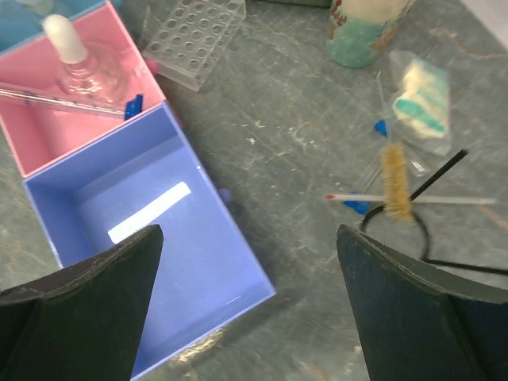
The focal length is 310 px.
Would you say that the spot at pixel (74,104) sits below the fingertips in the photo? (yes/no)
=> No.
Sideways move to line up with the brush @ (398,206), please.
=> Right by 0.159 m.
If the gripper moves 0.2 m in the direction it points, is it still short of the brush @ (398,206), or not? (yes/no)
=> No.
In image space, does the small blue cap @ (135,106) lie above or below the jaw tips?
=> Above.
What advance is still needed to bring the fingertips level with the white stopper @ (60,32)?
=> ~0.239 m.
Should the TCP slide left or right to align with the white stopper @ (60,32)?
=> Left.
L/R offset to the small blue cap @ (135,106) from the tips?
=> Left by 0.131 m.
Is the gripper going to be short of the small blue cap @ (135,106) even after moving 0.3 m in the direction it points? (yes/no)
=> No.
